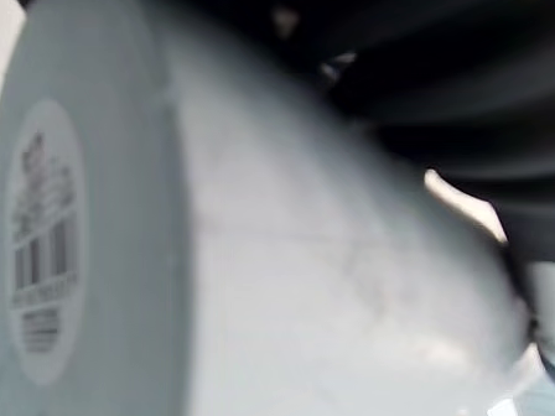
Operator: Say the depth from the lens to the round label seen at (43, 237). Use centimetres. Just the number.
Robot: 6.3
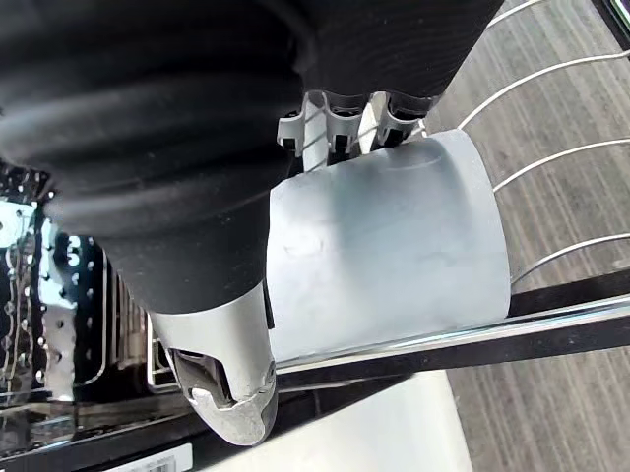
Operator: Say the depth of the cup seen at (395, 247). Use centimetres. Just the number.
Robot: 10.5
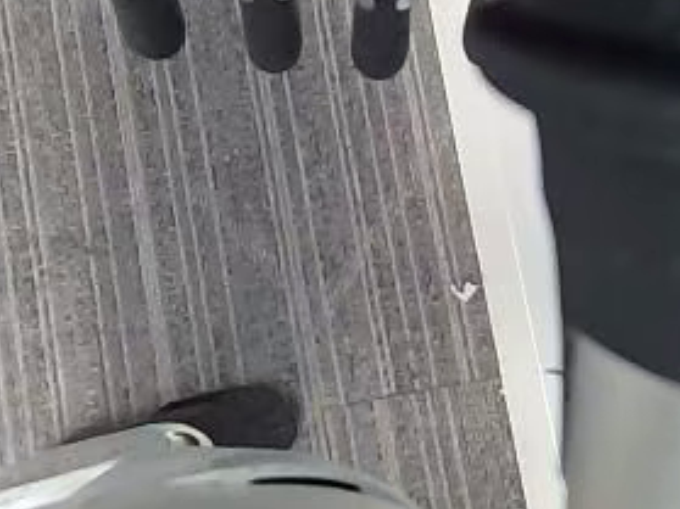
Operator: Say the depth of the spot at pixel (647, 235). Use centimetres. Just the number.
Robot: 5.4
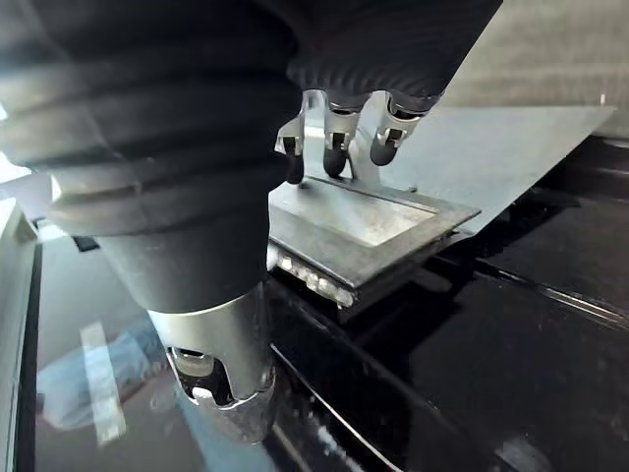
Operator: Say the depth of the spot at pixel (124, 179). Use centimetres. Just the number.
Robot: 5.1
